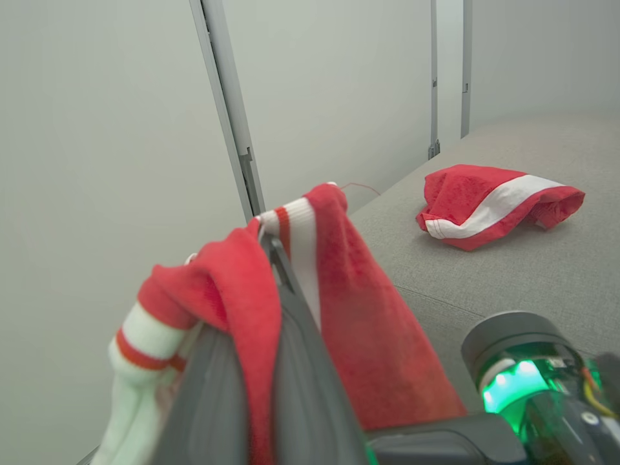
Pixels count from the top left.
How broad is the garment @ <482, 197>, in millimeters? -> approx. 100 mm
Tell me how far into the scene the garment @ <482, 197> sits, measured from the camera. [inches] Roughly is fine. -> approx. 17 in
